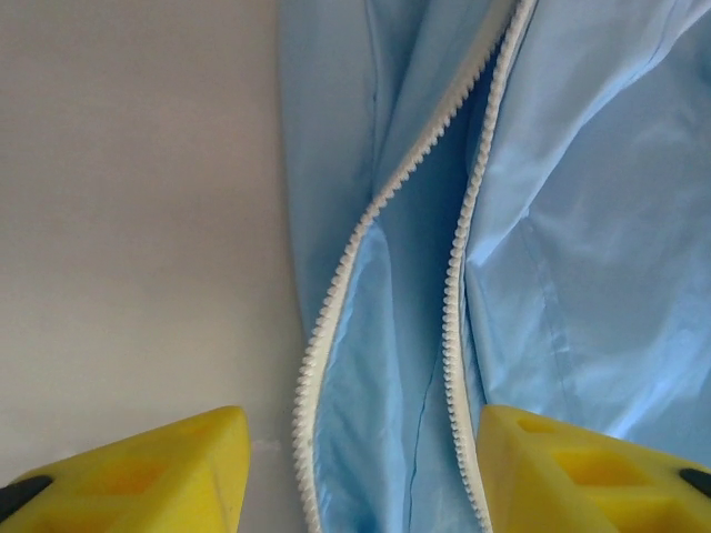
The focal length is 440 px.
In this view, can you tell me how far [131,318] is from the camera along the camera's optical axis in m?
0.151

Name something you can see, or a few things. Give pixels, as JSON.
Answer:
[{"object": "white zipper", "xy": [333, 294]}]

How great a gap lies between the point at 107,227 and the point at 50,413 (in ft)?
0.219

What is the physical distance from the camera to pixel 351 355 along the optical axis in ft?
0.511

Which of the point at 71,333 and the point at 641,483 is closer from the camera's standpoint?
the point at 641,483

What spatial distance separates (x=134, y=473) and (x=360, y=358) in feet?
0.301

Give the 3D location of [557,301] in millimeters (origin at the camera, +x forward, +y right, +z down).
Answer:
(182, 84, 15)

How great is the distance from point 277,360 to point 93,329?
64 millimetres

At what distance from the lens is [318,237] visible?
0.155 meters

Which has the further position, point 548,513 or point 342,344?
point 342,344

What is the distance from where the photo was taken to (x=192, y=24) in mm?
143

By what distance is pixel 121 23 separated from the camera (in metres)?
0.138

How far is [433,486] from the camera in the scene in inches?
6.97

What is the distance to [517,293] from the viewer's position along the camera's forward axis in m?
0.175

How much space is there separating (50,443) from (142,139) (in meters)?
0.108

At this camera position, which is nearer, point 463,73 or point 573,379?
point 463,73

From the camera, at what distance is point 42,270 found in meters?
0.141

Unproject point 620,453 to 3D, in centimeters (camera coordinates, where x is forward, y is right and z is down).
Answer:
(6.9, 4.2, 3.0)
